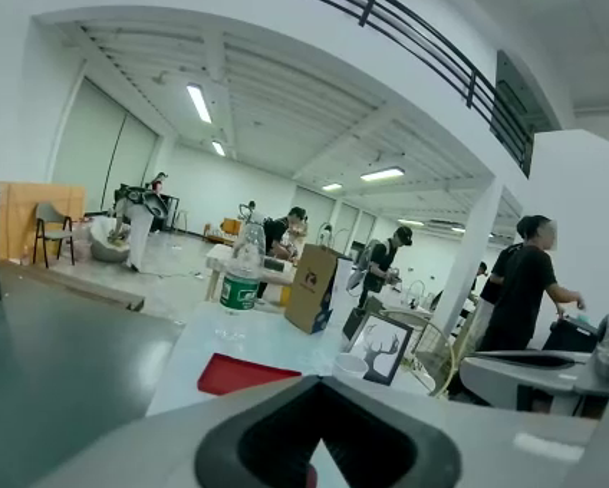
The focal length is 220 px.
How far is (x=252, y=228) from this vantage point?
0.500 m

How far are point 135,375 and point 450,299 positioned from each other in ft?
9.729

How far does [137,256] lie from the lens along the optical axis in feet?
8.893

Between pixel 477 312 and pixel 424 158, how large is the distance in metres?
2.297

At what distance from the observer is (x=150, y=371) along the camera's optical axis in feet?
3.050

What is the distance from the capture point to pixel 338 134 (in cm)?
321.9

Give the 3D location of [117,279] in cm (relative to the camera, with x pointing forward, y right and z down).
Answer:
(221.8, -233.7, 37.5)

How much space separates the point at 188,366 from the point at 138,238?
3.198 m

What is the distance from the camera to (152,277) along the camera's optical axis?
2617mm

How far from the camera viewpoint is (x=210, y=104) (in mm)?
3148

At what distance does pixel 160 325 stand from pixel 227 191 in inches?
165.80

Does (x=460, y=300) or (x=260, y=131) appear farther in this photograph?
(x=260, y=131)

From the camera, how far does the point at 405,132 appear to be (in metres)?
2.467

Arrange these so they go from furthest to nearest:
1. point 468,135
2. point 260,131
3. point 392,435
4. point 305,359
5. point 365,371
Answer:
point 260,131
point 468,135
point 305,359
point 365,371
point 392,435

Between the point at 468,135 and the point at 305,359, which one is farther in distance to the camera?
the point at 468,135

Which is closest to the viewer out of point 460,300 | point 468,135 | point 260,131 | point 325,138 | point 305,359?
point 305,359

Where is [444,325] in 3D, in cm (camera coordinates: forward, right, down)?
(215.8, 166.1, 93.6)

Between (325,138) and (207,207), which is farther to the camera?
(207,207)

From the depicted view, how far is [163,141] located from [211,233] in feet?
8.205

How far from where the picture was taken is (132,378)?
836 millimetres

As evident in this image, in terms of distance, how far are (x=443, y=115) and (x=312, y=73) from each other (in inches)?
54.80

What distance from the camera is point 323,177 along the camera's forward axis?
4888 millimetres

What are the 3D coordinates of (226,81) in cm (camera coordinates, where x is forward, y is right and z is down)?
(237.1, -99.0, -206.8)
